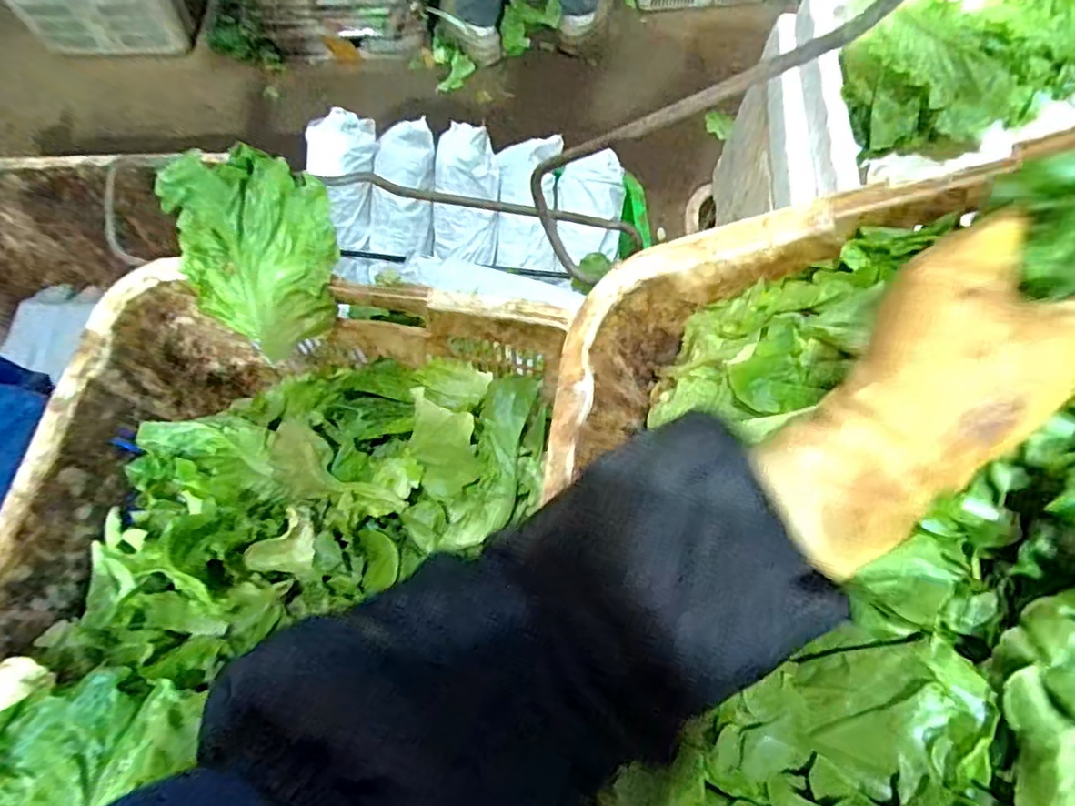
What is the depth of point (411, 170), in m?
0.981
